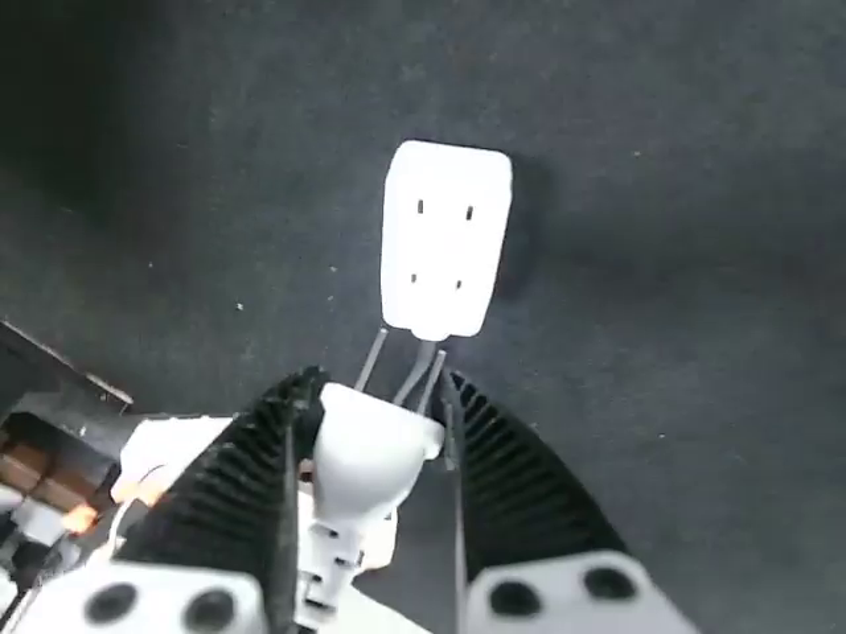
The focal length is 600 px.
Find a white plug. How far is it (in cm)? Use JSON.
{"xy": [447, 192], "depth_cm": 14.4}
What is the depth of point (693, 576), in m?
0.267
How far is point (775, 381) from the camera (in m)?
0.187
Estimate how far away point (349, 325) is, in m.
0.203
